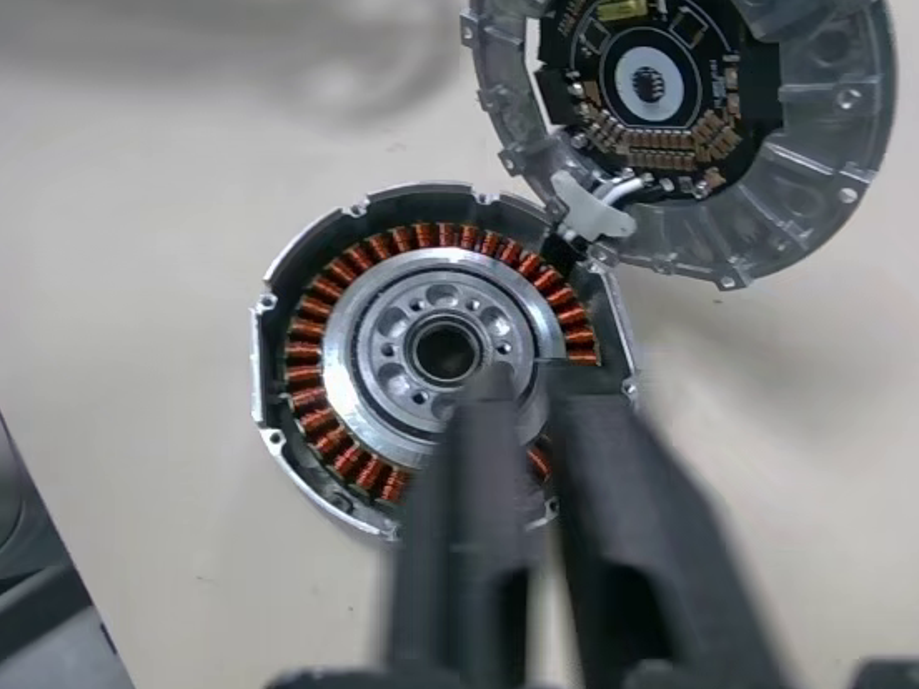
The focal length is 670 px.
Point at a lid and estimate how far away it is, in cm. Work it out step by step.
Position in the image: (701, 128)
Edges: (480, 101), (894, 101)
Size in the image = 894 − 480 = 414 px
Real size ≈ 8.5 cm
Distance = focal length × real size / size in the image = 670 × 8.5 / 414 = 13.8 cm
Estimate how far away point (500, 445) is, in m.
0.076
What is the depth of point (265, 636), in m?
0.146
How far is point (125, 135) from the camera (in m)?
0.206
